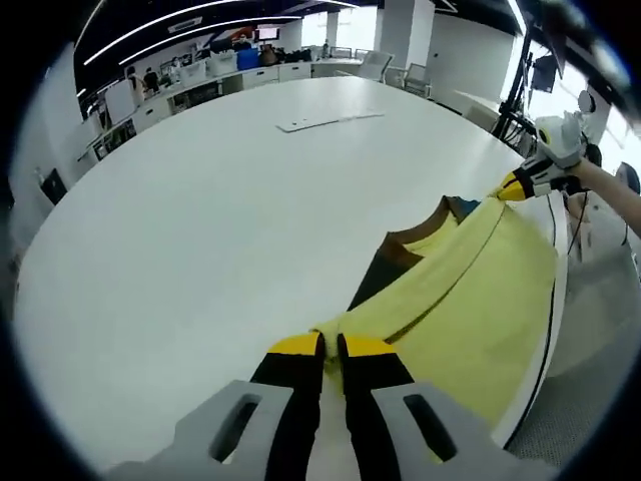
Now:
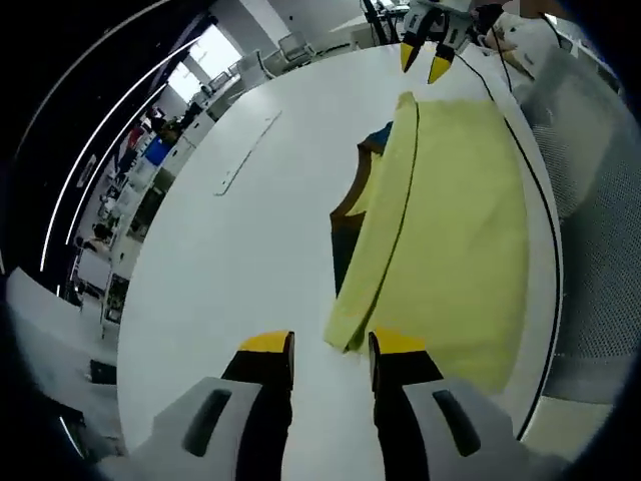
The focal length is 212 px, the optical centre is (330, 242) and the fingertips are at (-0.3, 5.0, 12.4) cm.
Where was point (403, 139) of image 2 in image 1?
[481, 225]
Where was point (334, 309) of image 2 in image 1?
[342, 317]
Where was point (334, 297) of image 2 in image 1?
[344, 309]
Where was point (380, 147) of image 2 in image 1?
[459, 214]
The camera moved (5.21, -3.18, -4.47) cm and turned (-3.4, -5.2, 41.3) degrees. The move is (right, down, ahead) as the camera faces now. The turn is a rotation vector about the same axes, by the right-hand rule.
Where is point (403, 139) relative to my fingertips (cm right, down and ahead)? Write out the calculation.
Match in image 1: (481, 225)
Lens distortion: too large to triangulate
Estimated depth: about 25.9 cm
Right of the camera: about 10.2 cm
Down from the camera: about -14.3 cm
Offset = (right, down, depth) - fingertips = (10.2, -14.3, 25.9) - (-0.3, 5.0, 12.4) = (10.5, -19.3, 13.5) cm
Between the fingers? no
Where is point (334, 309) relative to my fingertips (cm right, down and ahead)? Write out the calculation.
Match in image 1: (342, 317)
Lens distortion: small
With the camera's turn undone = (342, 317) rotated by (3.4, 5.2, -41.3) degrees = (402, 272)
Disparity in x = 402 - 334 = 68 px
Pixels from centre = 402 - 330 = 72 px
Depth = (focal length * move right - pixels from centre * move ahead) / disparity = (212 * 5.21 - 72 * (-4.47)) / 68 = (1104.52 - (-321.84)) / 68 = 1426.36 / 68 = 21.0 cm
Right of the camera: about 0.4 cm
Down from the camera: about 6.8 cm
Offset = (right, down, depth) - fingertips = (0.4, 6.8, 21.0) - (-0.3, 5.0, 12.4) = (0.7, 1.8, 8.6) cm
Between the fingers? no
